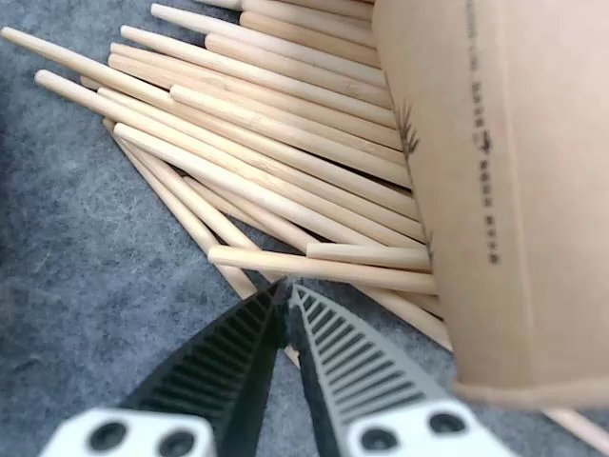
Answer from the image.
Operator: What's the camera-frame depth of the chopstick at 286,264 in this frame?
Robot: Its depth is about 12.1 cm.
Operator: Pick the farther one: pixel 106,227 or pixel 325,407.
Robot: Looks like pixel 106,227.
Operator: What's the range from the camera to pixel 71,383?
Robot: Its depth is about 13.6 cm.
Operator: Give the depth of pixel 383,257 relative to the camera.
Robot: Somewhere near 12.1 cm.
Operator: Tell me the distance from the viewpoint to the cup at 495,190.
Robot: 8.3 cm, roughly.
